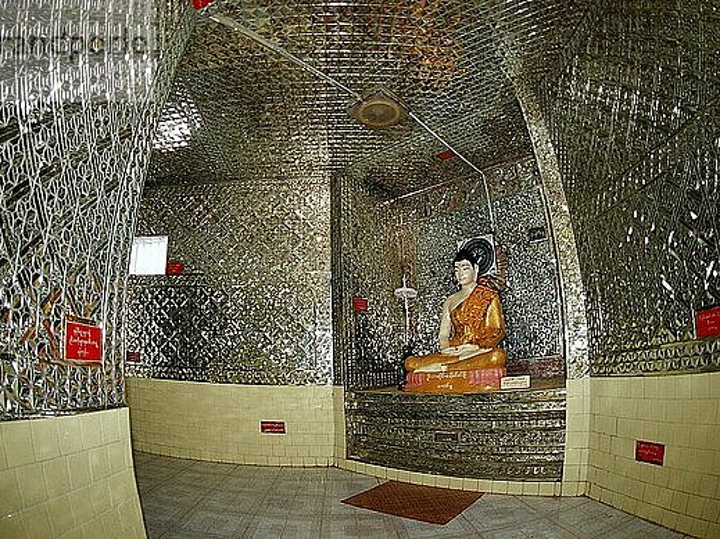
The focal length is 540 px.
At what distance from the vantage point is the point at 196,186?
5988 millimetres

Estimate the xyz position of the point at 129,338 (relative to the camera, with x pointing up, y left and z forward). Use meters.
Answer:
(-0.77, 2.56, 6.05)

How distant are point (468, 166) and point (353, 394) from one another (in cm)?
259

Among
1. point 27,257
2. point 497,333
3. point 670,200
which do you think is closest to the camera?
point 27,257

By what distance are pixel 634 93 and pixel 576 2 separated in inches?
24.8

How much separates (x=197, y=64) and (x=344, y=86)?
3.52 ft

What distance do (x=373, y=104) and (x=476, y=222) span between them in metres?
2.04

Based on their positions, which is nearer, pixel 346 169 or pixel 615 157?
pixel 615 157

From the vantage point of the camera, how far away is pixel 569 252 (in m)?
3.95

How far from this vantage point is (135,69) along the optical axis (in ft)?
7.79

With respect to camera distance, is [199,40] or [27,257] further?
[199,40]

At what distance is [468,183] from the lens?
5867 mm

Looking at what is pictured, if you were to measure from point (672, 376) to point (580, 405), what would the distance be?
849 millimetres

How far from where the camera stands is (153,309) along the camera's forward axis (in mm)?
5985

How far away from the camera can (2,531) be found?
167cm

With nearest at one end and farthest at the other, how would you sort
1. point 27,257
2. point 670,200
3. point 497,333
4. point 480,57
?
point 27,257 < point 670,200 < point 480,57 < point 497,333

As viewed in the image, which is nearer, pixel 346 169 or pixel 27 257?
pixel 27 257

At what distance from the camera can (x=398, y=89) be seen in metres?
4.16

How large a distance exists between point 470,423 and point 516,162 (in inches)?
105

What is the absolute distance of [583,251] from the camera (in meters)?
3.87

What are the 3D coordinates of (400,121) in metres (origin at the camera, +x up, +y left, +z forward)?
(1.26, -0.34, 4.61)

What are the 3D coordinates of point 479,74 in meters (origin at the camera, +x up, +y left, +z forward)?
(1.41, -0.86, 3.92)

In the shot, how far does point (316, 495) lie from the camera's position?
162 inches
